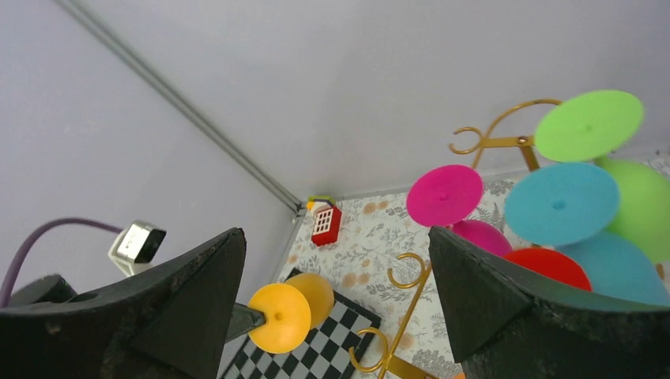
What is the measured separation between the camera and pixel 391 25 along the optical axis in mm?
545

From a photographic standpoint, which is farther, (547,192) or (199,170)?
(199,170)

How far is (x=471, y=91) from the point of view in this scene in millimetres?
594

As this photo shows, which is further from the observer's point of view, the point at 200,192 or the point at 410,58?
the point at 200,192

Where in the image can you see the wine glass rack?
[499, 142]

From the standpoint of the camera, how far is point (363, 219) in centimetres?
88.3

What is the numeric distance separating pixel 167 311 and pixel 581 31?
0.595m

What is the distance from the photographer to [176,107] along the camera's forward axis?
86.7 centimetres

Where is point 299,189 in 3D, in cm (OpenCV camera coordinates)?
(-12.1, -1.1, 106.2)

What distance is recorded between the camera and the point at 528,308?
72 millimetres

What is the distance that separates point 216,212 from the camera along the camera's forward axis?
922 mm

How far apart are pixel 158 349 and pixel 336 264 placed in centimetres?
77.5

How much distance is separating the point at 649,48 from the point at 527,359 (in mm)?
589

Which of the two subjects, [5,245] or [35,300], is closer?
[35,300]

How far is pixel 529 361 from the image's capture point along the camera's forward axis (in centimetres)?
7.2

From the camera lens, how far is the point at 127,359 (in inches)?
2.69

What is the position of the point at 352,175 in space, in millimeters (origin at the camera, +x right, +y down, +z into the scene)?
(38, -47, 906)

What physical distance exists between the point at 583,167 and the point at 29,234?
85.5 centimetres
